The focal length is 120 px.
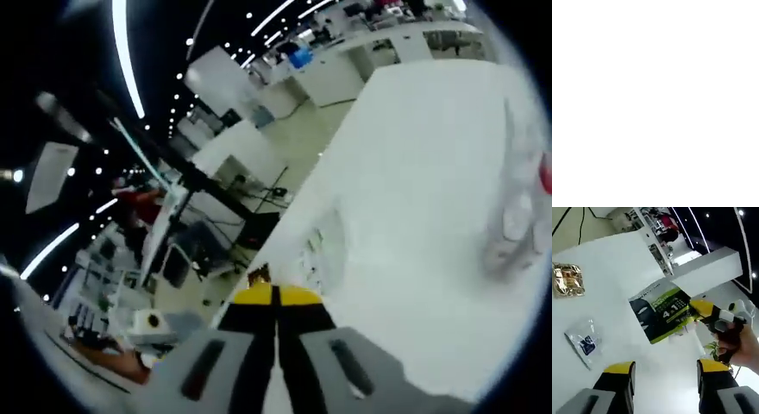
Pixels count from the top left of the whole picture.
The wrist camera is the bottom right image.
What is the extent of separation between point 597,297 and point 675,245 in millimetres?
5958

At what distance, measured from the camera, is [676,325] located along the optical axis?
219 mm

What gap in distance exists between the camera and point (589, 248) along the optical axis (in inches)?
9.19

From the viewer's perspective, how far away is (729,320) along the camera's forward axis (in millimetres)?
215

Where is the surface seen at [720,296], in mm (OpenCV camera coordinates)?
(1992, -414, 3339)

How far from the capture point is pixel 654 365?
294 mm

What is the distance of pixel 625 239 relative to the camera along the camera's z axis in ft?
1.648

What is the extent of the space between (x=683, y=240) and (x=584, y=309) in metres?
6.058

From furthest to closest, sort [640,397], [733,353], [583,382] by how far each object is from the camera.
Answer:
1. [733,353]
2. [640,397]
3. [583,382]

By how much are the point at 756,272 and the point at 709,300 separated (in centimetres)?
167.5

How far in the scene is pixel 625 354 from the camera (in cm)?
22.0

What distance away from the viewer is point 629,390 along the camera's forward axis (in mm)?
75

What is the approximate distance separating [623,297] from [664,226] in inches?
189.33

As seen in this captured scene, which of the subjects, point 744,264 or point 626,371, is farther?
point 744,264

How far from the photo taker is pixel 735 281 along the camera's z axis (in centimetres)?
343.4

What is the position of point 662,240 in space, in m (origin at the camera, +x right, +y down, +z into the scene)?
(0.194, -2.055, 3.206)

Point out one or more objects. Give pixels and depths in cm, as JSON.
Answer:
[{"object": "blue label", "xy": [584, 343], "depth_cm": 14.7}, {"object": "gold packet", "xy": [566, 279], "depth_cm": 15.2}, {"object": "potted plant", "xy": [712, 348], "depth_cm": 118.1}]

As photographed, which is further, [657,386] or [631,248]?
[631,248]
